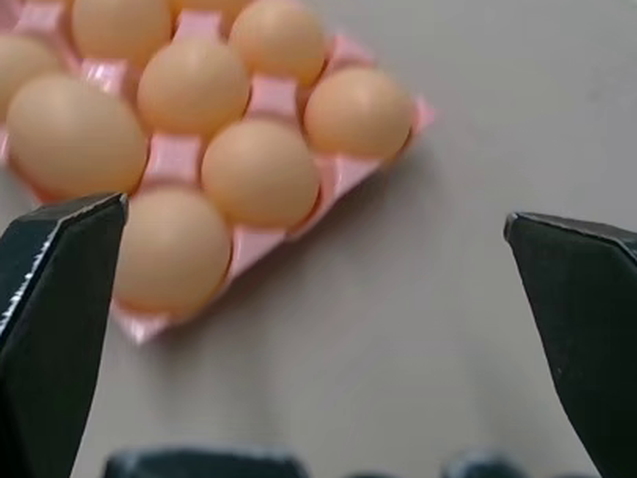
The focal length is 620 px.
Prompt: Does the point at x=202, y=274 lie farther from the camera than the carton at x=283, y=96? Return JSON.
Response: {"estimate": false}

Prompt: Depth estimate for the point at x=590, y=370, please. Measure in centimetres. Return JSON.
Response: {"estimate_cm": 8.5}

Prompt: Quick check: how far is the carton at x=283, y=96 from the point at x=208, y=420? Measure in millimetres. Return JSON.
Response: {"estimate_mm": 116}

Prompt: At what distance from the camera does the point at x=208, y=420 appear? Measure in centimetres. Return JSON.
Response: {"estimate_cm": 19.3}

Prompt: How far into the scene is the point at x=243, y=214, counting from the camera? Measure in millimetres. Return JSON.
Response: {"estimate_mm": 198}

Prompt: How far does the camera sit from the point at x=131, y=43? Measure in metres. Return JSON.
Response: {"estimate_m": 0.231}

